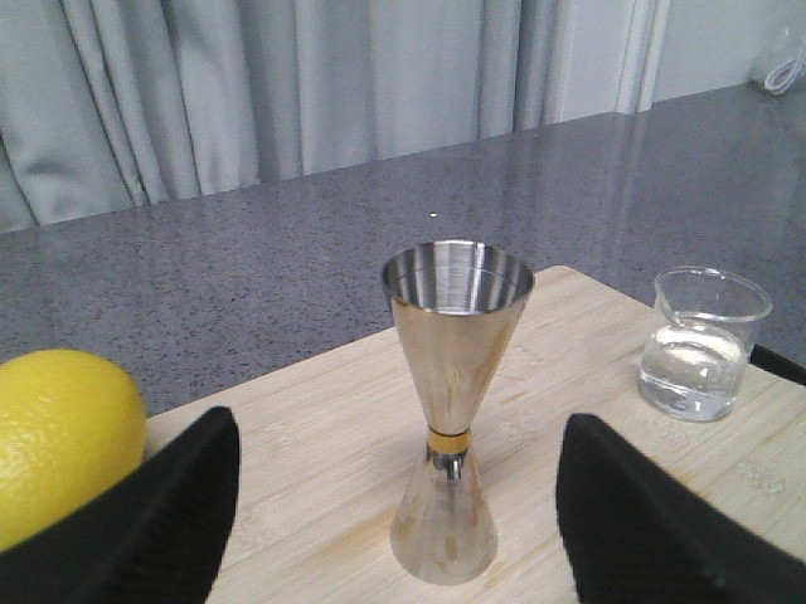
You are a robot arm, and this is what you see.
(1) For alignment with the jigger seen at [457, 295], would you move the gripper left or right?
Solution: right
